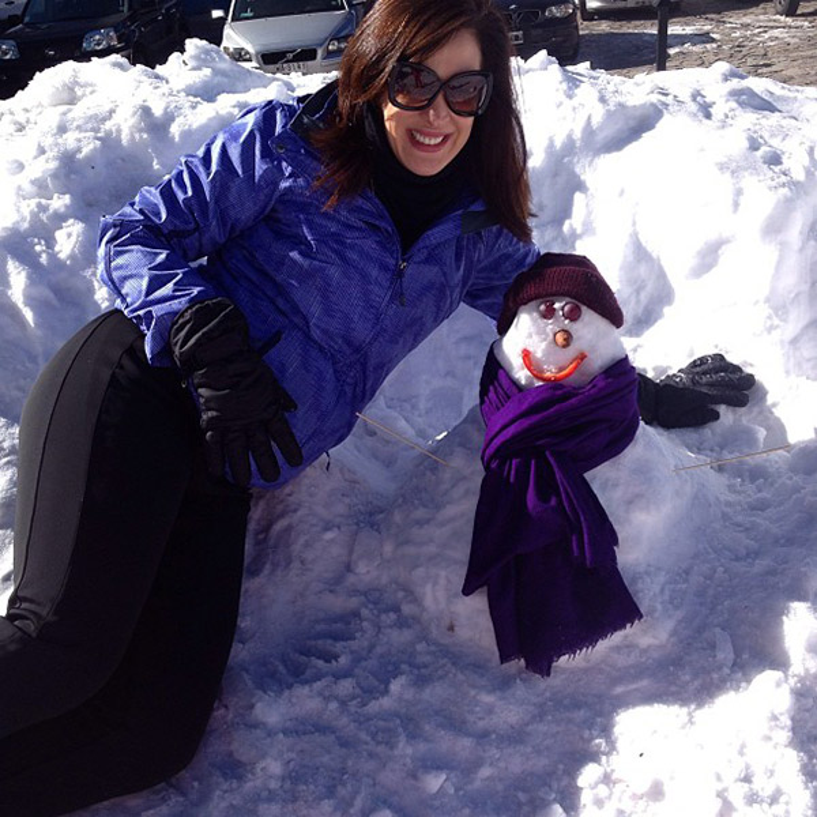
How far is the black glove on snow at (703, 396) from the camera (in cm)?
323.0
